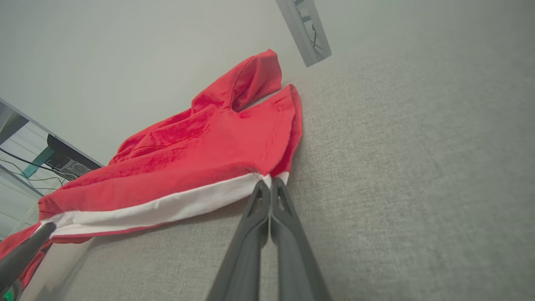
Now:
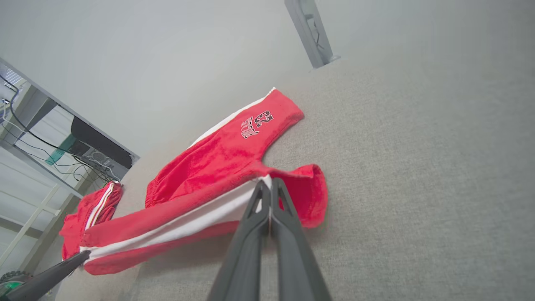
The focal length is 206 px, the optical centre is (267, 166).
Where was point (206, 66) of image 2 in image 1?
[181, 71]
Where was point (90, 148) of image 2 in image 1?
[70, 160]
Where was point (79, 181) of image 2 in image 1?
hidden
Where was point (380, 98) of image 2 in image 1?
[426, 114]
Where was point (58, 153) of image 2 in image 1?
[31, 168]
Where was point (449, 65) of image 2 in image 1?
out of view
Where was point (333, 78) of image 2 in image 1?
[331, 79]
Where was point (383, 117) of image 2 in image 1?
[445, 159]
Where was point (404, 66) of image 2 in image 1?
[463, 54]
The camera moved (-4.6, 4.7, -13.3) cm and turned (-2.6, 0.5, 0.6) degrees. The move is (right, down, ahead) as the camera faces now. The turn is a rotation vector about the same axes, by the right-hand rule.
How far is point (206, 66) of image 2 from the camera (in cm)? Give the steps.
In image 1: (181, 71)
Lens distortion: small
Without the rotation = (181, 71) rotated by (2.6, -0.5, -0.6) degrees = (176, 60)
Disparity in x = 176 - 206 = -30 px
Pixels from centre = 176 - 267 = -91 px
Depth = (focal length * move right - pixels from centre * move ahead) / disparity = (206 * (-4.6) - (-91) * (-13.3)) / (-30) = (-947.6 - 1210.3) / (-30) = -2157.9 / (-30) = 71.9 cm
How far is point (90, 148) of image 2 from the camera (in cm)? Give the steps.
In image 1: (70, 160)
Lens distortion: too large to triangulate
Depth by eye: about 142.5 cm
